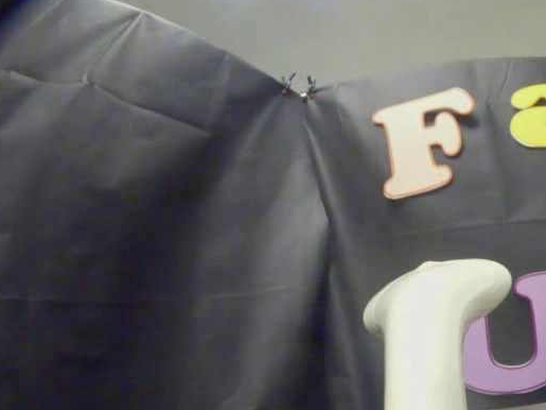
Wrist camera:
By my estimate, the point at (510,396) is 46.7 cm from the camera.
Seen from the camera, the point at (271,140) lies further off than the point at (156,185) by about 28.0 cm.
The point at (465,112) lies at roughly 76.6 cm from the camera.
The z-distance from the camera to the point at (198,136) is 71.1 cm.
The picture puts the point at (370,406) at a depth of 58.7 cm.
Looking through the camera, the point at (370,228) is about 78.1 cm away.
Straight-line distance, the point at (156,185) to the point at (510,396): 83.4 cm.
